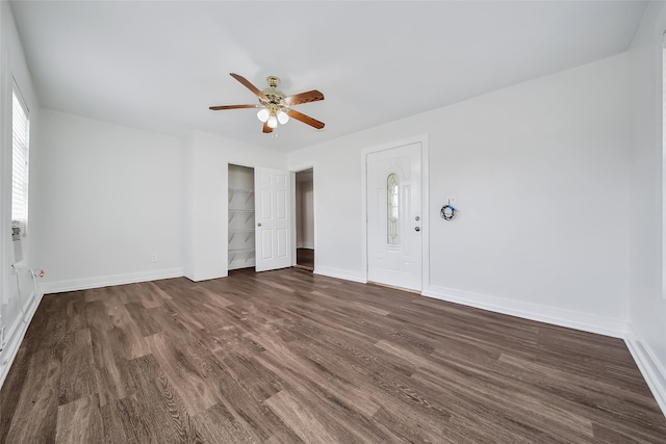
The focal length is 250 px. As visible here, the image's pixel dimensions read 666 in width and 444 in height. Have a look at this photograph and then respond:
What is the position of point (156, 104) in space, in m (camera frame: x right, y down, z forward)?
(-2.17, -1.45, 3.09)

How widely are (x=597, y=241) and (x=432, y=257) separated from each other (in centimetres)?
148

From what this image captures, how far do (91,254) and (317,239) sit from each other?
336 centimetres

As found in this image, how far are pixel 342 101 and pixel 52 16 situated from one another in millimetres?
2417

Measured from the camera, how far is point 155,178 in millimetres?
4117

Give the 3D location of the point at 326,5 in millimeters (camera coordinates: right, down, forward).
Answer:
(-45, -1443, 1673)

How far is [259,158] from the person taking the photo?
15.8ft

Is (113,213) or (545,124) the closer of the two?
(545,124)

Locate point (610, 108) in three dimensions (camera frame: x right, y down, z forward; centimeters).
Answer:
(239, -98, 216)

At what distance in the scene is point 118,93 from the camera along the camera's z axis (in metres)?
2.83

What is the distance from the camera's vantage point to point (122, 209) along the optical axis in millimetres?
3830

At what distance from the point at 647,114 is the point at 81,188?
598 centimetres

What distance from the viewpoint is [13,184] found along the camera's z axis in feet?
6.78

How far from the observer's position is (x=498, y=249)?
8.89ft

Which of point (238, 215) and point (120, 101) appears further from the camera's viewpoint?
point (238, 215)

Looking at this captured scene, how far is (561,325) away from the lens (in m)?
2.32

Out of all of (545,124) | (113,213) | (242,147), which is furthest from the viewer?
(242,147)

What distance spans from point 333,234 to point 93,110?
376cm

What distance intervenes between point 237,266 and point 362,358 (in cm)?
395

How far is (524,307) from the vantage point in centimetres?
253

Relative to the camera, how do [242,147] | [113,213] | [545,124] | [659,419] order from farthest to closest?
[242,147]
[113,213]
[545,124]
[659,419]

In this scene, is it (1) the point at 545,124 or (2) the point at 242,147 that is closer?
(1) the point at 545,124

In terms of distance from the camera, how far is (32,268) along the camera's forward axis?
9.78ft
